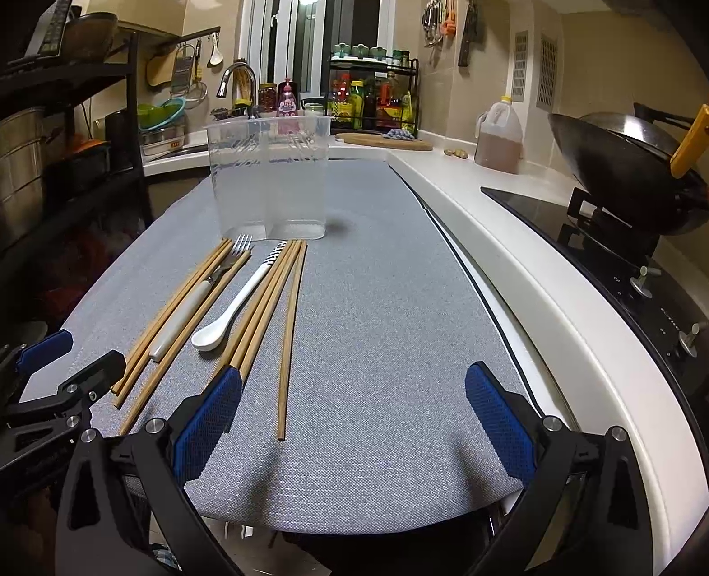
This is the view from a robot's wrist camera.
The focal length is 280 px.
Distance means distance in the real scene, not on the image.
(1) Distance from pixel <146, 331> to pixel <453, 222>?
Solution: 0.372 meters
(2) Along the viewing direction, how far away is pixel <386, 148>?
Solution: 0.785 meters
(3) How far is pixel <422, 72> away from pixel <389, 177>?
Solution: 0.789 meters
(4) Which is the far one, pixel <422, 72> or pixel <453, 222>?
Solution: Pixel <422, 72>
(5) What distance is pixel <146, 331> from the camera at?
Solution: 0.194 meters
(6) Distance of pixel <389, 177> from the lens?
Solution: 0.614 meters
